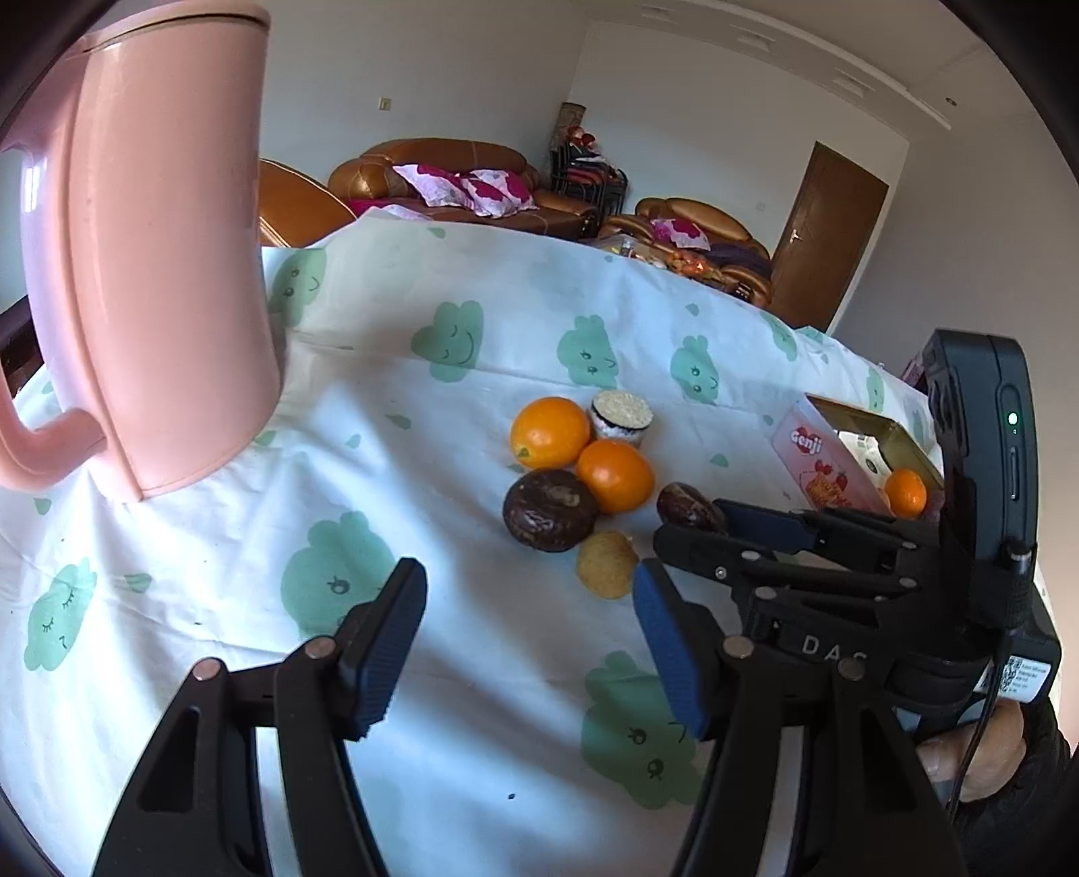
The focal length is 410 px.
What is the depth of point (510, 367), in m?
0.26
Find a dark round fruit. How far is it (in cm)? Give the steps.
Pixel: (548, 510)
Endpoints: (514, 537), (584, 484)
Size in the image = √((584 − 514)² + (537 − 484)²) = 88 px
Physical size ≈ 3.6 cm
Depth = focal length × physical size ÷ size in the image = 410 × 3.6 ÷ 88 = 16.8 cm
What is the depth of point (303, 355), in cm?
21.0
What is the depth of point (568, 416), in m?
0.19
